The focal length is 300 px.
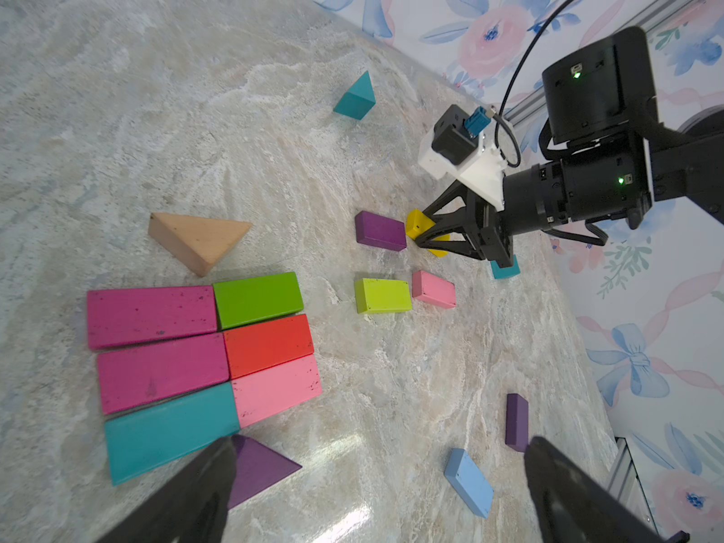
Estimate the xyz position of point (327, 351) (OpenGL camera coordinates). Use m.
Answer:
(-0.028, -0.063, -0.257)

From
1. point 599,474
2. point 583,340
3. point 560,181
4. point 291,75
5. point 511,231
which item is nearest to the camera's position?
point 560,181

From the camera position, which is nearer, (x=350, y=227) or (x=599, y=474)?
(x=350, y=227)

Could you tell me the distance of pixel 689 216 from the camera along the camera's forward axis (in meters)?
0.512

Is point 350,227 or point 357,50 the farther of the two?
point 357,50

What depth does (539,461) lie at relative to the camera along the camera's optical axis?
0.269 ft

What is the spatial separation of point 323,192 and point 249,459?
215 mm

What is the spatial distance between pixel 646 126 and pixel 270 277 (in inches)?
11.60

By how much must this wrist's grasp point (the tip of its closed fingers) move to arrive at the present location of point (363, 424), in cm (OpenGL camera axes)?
(-0.4, -7.0, -16.4)

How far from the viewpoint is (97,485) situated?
0.162 metres

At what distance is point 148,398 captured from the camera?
0.561ft

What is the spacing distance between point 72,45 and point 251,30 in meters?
0.147

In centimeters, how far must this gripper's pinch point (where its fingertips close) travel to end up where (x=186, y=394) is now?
14.2

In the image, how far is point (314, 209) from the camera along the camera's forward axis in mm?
290

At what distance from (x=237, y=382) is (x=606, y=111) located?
0.318 m

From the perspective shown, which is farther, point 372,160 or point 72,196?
point 372,160

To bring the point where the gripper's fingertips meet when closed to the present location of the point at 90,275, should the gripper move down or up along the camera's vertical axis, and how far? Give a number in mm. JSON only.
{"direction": "up", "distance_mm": 50}

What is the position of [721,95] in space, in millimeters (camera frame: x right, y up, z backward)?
(608, 279, -476)

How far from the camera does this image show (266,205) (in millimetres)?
262

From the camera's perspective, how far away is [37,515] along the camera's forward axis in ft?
0.486

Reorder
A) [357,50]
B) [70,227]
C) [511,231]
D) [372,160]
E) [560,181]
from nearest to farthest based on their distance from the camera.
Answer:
1. [70,227]
2. [560,181]
3. [511,231]
4. [372,160]
5. [357,50]

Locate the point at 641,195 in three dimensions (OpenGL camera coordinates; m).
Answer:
(0.224, 0.057, -0.229)

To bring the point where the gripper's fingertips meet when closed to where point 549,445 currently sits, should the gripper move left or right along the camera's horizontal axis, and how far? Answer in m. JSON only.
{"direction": "right", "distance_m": 0.047}

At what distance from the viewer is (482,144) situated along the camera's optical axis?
9.80 inches

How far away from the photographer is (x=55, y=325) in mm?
170

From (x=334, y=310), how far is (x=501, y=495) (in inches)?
11.26

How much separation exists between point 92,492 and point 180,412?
0.048 m
